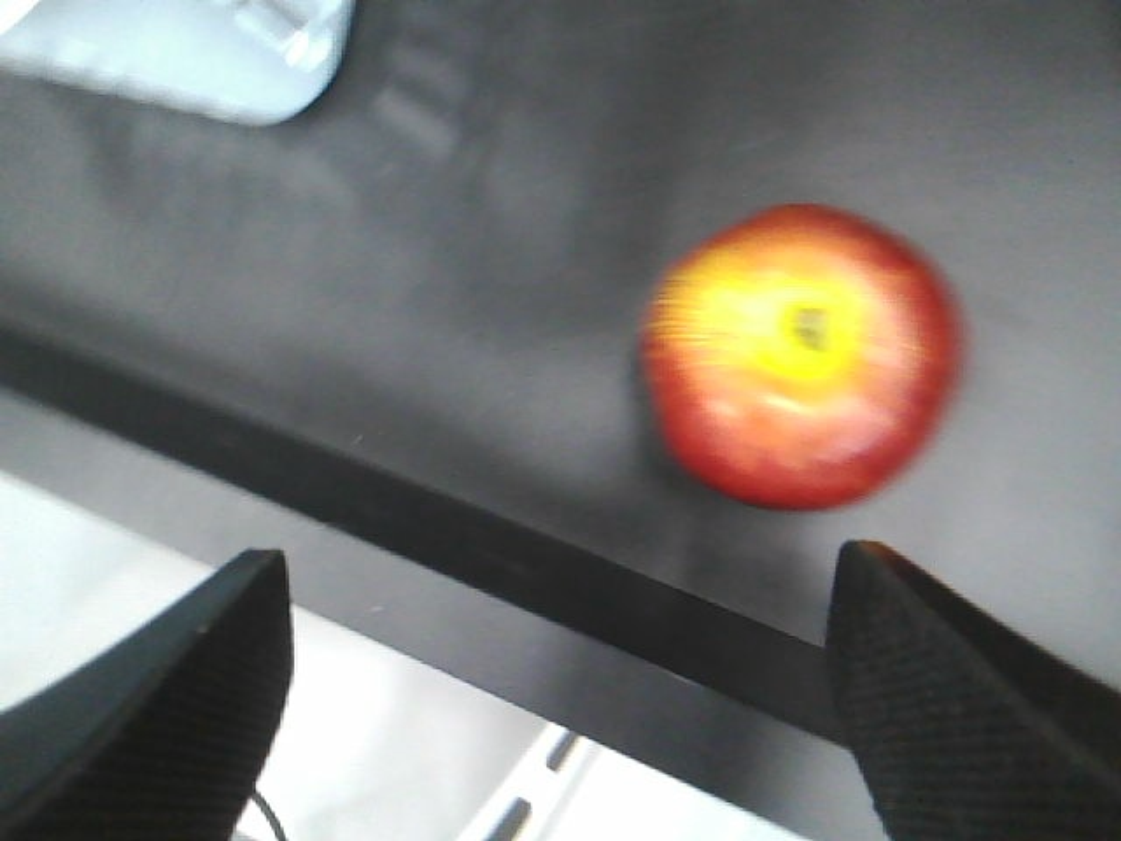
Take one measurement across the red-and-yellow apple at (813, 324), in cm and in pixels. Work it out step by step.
Real span ≈ 7.1 cm
Opposite edges: (729, 494), (864, 223)
Span in pixels = √((864 − 729)² + (494 − 223)²) = 303 px
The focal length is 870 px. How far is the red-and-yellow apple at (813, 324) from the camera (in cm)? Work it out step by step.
Distance from the camera = focal length × real span ÷ span in pixels = 870 × 7.1 ÷ 303 = 20.4 cm
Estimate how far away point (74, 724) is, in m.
0.074
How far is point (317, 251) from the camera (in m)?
0.286
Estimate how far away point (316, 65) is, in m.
0.285
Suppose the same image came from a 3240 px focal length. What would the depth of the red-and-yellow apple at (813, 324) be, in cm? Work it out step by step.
Distance from the camera = focal length × real span ÷ span in pixels = 3240 × 7.1 ÷ 303 = 75.9 cm
